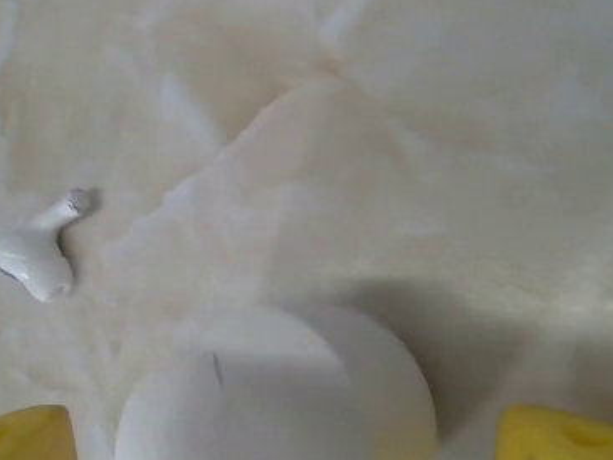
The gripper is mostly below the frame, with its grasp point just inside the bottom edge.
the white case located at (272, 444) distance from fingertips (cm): 0.3
